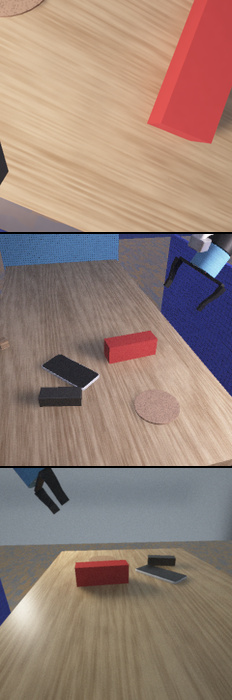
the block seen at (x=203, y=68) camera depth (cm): 27.2
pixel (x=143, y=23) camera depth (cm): 32.2
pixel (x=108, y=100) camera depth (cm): 31.6
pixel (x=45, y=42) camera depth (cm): 31.0
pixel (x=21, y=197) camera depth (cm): 30.4
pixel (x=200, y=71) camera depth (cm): 27.1
